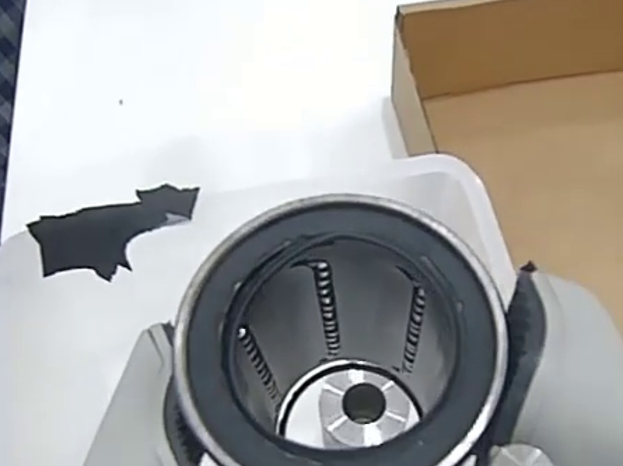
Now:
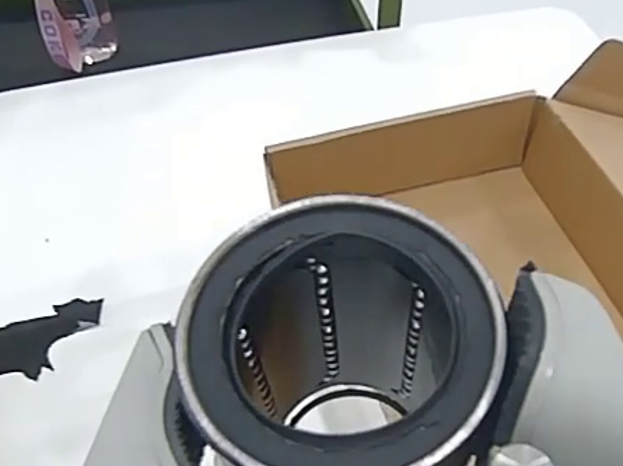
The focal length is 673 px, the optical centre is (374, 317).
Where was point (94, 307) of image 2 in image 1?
[187, 196]
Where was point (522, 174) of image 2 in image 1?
out of view
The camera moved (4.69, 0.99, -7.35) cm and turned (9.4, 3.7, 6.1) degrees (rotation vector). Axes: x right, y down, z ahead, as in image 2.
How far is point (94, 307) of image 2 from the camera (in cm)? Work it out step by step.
In image 1: (187, 196)
Lens distortion: small
With the camera's turn undone = (187, 196) rotated by (-9.4, -3.7, -6.1) degrees = (136, 329)
Parallax in x = 136 - 94 = 42 px
Pixels from centre = 136 - 374 = -238 px
Depth = (focal length * move right - pixels from centre * move ahead) / parallax = (673 * 4.69 - (-238) * (-7.35)) / 42 = (3156.37 - 1749.3) / 42 = 1407.07 / 42 = 33.5 cm
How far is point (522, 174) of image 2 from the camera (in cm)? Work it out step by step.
In image 1: out of view, so can't triangulate
Estimated depth: about 52.9 cm
